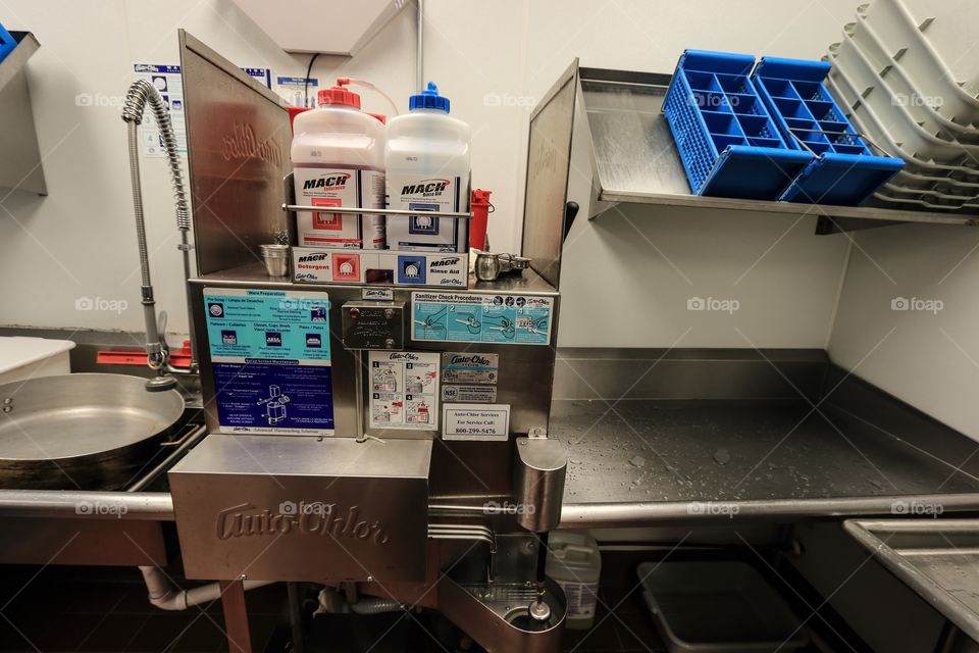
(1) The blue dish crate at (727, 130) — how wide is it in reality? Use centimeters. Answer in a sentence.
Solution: The blue dish crate at (727, 130) is approximately 20.1 centimeters in width.
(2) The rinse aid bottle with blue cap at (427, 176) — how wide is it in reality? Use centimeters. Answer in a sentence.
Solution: The rinse aid bottle with blue cap at (427, 176) is approximately 12.5 centimeters in width.
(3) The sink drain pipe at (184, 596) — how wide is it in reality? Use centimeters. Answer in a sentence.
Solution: The sink drain pipe at (184, 596) is approximately 4.2 centimeters in width.
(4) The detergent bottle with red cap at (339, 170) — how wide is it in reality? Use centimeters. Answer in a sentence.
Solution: The detergent bottle with red cap at (339, 170) is approximately 13.8 centimeters in width.
